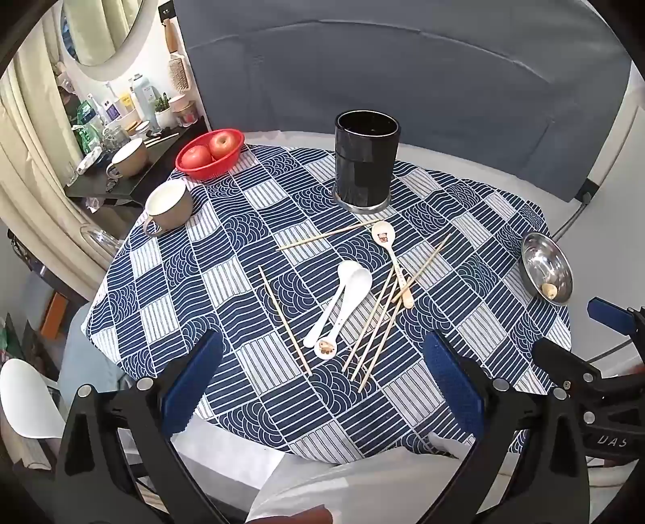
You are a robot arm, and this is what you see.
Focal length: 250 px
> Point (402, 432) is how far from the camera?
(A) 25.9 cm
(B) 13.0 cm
(A) 25.9 cm
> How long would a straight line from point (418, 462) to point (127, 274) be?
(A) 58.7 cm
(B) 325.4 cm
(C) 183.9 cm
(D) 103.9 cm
(A) 58.7 cm
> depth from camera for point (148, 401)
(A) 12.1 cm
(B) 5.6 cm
(B) 5.6 cm
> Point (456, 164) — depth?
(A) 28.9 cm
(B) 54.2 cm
(B) 54.2 cm
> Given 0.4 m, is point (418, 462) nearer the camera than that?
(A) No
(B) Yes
(B) Yes
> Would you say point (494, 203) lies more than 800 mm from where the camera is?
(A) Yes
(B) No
(B) No
